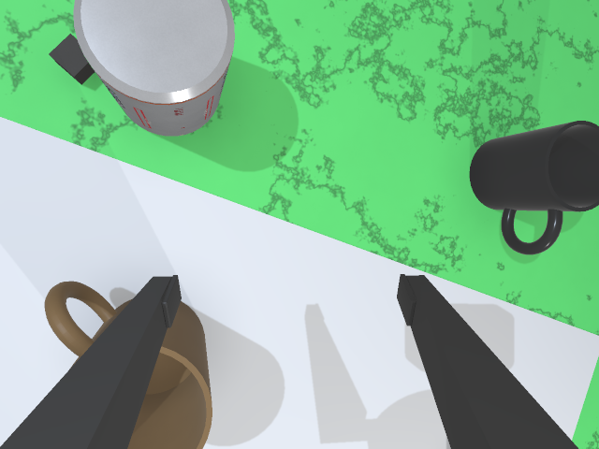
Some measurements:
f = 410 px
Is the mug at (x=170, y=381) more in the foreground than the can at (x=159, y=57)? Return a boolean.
false
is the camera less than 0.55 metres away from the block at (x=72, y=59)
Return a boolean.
true
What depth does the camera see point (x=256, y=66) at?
About 31.7 centimetres.
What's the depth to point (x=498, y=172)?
It's about 33.5 centimetres away.
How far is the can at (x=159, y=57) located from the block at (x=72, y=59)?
Best guess: 11.1 centimetres.
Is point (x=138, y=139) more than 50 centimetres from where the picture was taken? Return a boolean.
false
